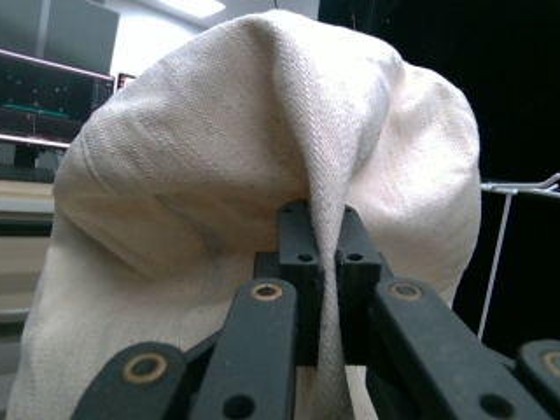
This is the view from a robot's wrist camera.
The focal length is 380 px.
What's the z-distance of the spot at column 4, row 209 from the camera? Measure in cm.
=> About 121.0 cm
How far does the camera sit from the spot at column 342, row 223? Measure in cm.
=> About 9.8 cm
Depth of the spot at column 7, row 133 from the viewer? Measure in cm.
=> About 155.0 cm
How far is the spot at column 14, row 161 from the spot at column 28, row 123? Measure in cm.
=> About 21.5 cm
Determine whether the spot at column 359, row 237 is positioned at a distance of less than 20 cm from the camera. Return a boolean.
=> True
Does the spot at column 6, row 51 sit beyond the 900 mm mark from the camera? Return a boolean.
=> True
